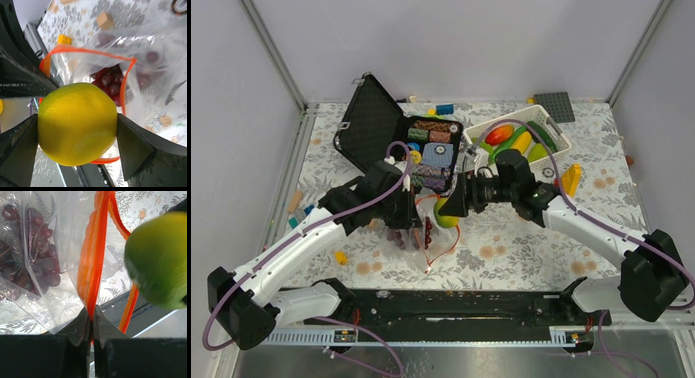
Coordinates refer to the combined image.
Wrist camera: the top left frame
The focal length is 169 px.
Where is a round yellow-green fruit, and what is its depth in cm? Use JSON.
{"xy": [77, 123], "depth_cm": 11.9}
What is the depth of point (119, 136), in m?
0.127
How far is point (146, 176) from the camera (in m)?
0.078
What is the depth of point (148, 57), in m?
0.304
